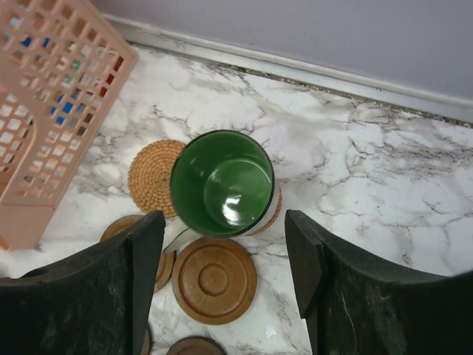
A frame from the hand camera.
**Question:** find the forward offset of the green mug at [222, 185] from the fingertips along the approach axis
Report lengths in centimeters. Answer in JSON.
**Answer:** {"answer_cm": 15.3}

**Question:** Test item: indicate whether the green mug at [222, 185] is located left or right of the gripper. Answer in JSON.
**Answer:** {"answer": "left"}

